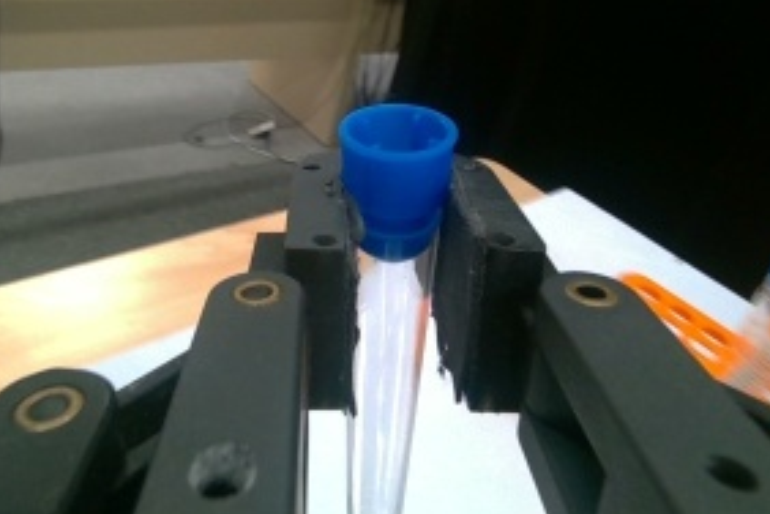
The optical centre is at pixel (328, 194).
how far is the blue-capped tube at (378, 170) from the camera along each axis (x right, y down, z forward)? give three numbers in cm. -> (0.8, -0.4, 9.2)
